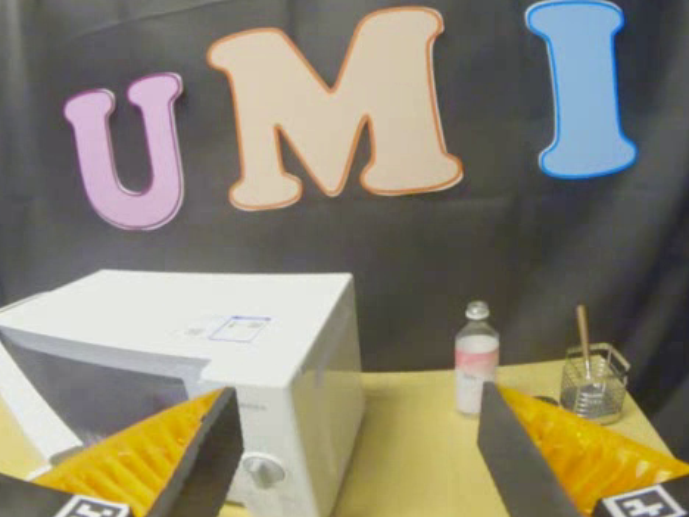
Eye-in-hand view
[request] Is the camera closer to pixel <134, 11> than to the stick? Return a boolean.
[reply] False
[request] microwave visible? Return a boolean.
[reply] True
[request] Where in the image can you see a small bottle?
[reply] <476, 358>
